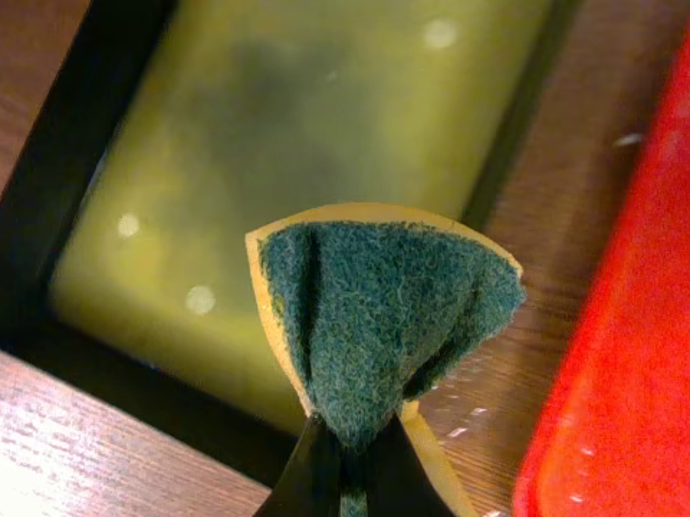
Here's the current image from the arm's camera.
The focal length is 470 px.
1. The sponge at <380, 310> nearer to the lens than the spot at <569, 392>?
Yes
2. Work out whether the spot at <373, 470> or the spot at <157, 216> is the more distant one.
spot at <157, 216>
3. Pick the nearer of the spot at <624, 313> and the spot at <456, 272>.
spot at <456, 272>
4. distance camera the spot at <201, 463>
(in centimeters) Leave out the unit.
22.1
